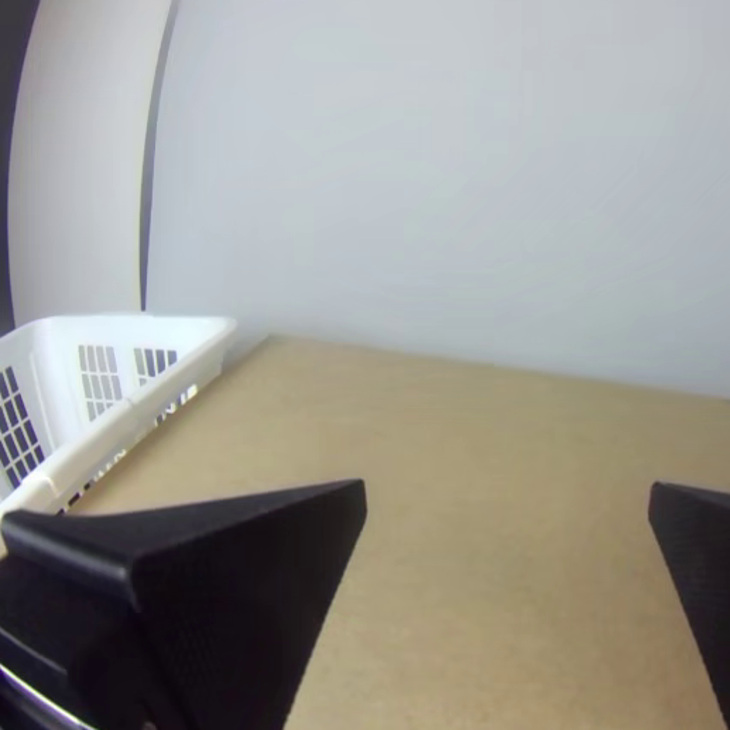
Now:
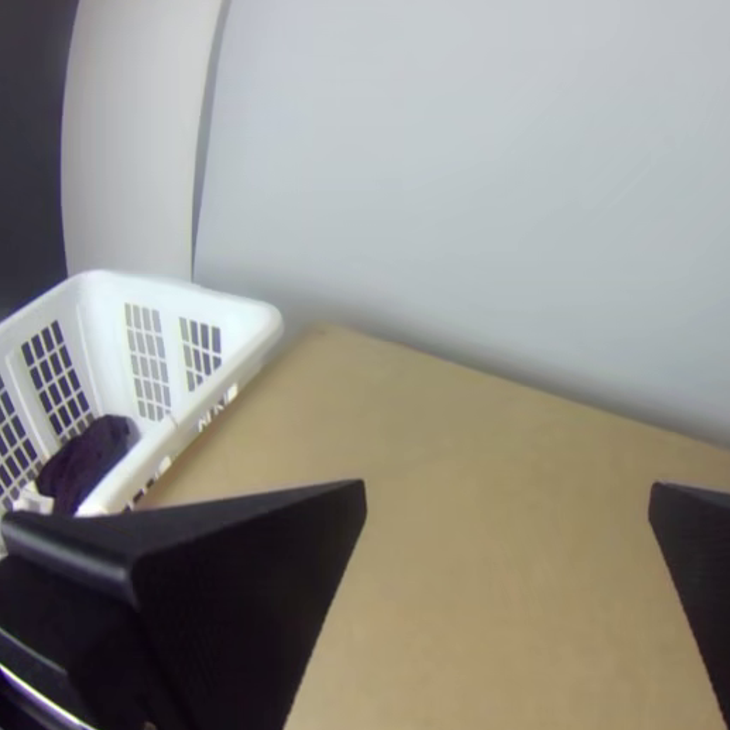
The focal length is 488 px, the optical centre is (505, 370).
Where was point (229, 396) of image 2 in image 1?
[188, 394]
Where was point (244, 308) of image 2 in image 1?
[199, 323]
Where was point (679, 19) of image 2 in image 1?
[587, 12]
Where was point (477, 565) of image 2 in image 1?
[483, 515]
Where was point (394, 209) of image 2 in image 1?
[340, 232]
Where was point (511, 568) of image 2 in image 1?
[522, 514]
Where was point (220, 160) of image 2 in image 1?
[165, 210]
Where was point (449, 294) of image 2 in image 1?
[404, 309]
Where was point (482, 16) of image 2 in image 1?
[405, 36]
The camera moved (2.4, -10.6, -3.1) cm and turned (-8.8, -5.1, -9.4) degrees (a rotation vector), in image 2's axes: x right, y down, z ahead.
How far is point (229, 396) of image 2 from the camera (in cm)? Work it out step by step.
In image 1: (188, 394)
Lens distortion: too large to triangulate
Depth ≈ 42.7 cm
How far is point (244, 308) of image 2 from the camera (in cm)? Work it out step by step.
In image 1: (199, 323)
Lens distortion: too large to triangulate
Depth ≈ 51.9 cm
